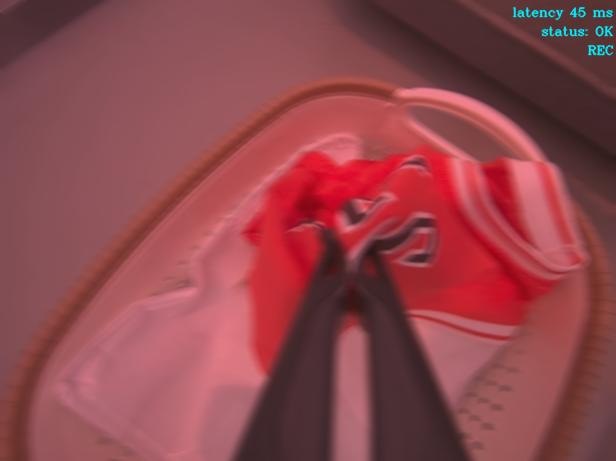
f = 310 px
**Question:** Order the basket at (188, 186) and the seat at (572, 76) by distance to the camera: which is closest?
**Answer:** the basket

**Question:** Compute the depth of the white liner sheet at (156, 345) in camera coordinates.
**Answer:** around 21.5 centimetres

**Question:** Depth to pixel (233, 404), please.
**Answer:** around 23.9 centimetres

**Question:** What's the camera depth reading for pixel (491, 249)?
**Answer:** around 17.7 centimetres

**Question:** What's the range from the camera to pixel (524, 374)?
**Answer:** around 17.1 centimetres

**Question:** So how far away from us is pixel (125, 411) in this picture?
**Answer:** around 19.5 centimetres

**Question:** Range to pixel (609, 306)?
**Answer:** around 14.6 centimetres

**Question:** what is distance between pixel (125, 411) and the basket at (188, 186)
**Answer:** around 14.5 centimetres

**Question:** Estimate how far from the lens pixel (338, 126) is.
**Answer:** around 24.0 centimetres

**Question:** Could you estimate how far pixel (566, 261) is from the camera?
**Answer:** around 16.1 centimetres

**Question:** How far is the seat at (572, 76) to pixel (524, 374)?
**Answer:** around 26.7 centimetres

